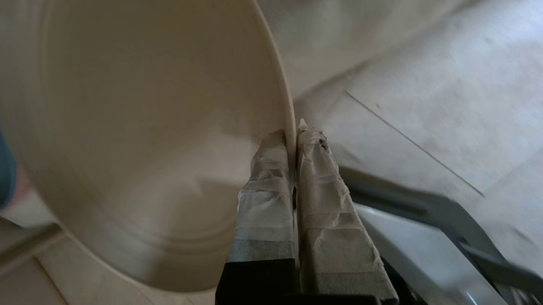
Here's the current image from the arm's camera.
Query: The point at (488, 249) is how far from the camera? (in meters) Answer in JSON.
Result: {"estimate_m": 0.432}
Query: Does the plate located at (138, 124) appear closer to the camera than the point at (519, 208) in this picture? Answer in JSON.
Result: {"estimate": true}
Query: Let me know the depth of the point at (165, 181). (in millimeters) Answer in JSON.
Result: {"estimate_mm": 206}
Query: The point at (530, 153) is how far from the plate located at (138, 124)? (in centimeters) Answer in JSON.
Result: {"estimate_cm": 63.2}
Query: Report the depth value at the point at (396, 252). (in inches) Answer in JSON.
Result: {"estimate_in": 16.9}
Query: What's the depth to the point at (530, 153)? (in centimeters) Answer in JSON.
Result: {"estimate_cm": 53.8}
